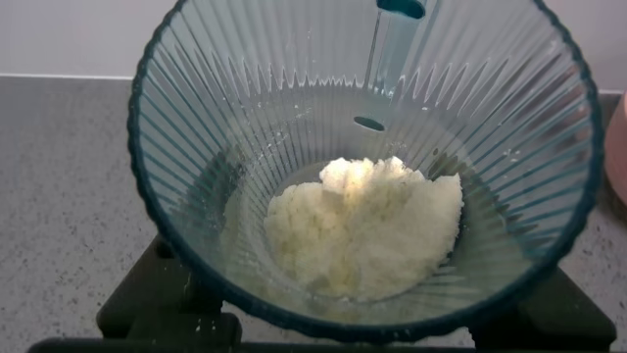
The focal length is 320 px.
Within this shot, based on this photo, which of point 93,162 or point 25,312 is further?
point 93,162

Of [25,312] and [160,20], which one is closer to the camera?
[25,312]

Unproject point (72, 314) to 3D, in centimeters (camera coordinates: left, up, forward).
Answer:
(17.9, -10.6, 23.9)

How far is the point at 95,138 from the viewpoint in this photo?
0.360 meters

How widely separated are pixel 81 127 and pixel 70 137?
0.056 feet

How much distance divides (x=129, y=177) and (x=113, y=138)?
0.073m

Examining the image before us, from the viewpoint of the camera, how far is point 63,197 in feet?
1.023

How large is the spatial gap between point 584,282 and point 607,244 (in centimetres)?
3.8

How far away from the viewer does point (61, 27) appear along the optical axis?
1.230 ft

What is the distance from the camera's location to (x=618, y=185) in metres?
0.208

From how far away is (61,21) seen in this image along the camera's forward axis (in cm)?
36.7

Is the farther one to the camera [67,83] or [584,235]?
[67,83]

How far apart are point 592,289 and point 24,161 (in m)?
0.533

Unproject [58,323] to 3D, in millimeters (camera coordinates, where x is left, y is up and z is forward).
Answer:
(188, -111, 236)

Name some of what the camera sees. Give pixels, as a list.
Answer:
- cup (362,168)

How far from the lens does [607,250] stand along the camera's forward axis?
218 millimetres

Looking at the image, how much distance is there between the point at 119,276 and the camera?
254 mm

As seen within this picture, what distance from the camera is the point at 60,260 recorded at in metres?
0.269
